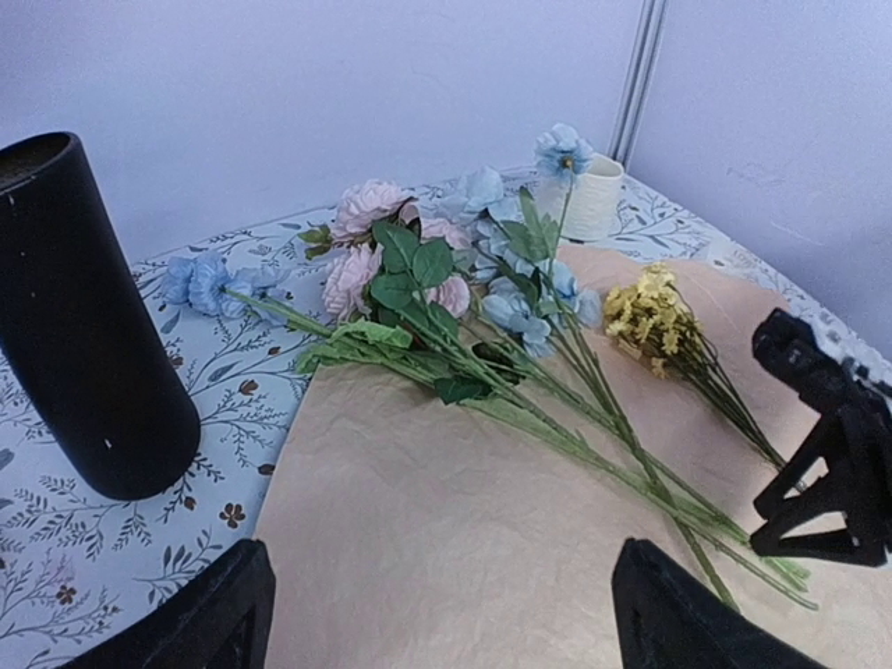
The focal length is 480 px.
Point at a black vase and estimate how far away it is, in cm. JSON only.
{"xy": [81, 347], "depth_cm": 17.9}
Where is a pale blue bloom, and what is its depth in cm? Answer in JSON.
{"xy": [565, 156], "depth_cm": 42.9}
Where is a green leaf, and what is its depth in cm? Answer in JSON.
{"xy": [432, 264], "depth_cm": 35.8}
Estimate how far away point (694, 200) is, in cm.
70.2
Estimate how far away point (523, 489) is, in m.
0.294
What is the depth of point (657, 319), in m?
0.387
